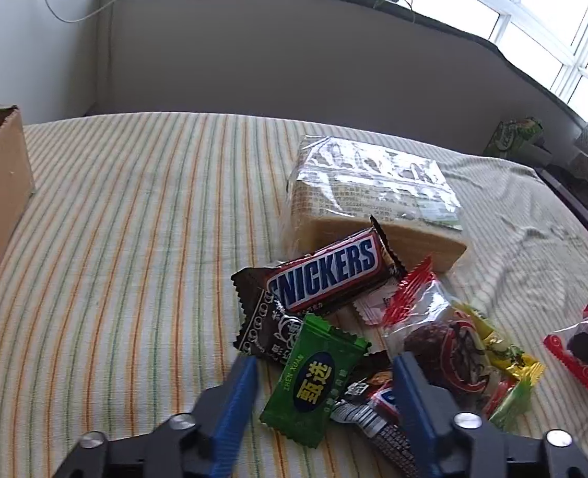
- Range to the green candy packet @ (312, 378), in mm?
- 105 millimeters
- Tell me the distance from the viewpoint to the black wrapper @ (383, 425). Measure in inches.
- 3.8 inches
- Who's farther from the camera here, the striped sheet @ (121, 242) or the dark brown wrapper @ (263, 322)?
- the striped sheet
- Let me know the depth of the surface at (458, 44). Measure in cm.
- 61.7 centimeters
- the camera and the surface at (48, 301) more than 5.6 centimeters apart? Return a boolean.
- true
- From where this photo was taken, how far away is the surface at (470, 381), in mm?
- 107 millimeters
